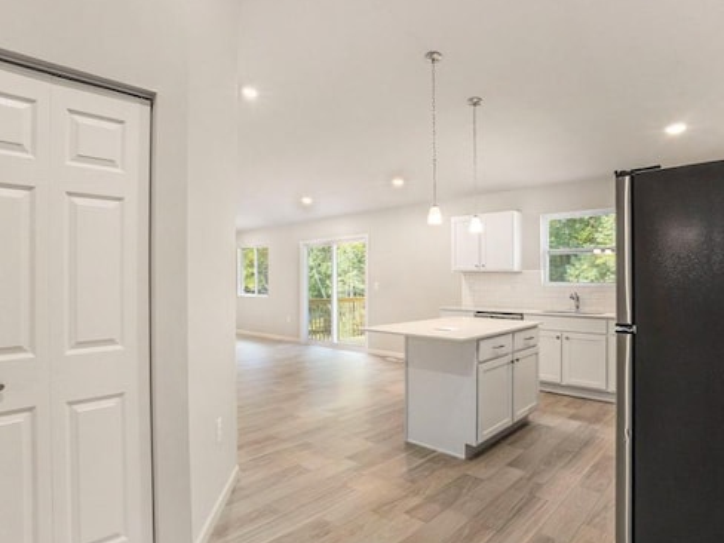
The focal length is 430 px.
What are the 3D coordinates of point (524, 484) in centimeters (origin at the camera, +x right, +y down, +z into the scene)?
(102, 134, 273)

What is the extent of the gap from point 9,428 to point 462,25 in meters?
2.90

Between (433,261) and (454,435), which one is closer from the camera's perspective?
(454,435)

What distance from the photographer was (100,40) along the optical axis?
1606mm

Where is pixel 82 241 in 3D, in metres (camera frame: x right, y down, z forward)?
(-1.06, -0.11, 1.60)

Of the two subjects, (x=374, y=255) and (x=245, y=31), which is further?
(x=374, y=255)

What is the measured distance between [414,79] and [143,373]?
2678 millimetres

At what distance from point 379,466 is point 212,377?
1415 mm

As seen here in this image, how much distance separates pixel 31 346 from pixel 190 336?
1.89 feet

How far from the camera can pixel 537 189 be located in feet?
19.4

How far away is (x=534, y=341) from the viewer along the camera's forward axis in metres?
3.92

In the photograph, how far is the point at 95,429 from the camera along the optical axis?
162 cm

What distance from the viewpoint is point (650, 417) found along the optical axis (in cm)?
155

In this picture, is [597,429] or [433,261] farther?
[433,261]

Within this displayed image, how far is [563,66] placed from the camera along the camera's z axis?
3017 mm

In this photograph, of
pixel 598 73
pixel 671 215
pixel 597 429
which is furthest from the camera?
pixel 597 429

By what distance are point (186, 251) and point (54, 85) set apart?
2.47 feet

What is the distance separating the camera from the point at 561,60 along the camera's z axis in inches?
116

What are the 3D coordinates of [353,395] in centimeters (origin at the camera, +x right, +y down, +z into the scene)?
(-10, 138, 479)

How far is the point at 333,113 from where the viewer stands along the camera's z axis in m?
3.90

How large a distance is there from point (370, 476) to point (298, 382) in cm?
270

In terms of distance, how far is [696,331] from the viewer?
1471 mm

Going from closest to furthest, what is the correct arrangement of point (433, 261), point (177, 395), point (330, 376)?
point (177, 395) < point (330, 376) < point (433, 261)
